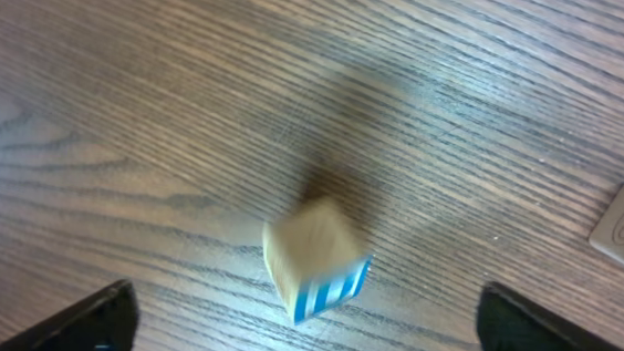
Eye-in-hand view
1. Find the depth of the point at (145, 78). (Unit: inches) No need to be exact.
7
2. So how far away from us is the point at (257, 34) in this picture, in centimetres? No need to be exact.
16
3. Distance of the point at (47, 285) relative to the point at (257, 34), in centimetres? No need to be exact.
18
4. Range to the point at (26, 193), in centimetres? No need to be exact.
19
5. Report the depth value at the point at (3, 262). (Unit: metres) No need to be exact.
0.20
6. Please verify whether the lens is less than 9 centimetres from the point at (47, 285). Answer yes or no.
no
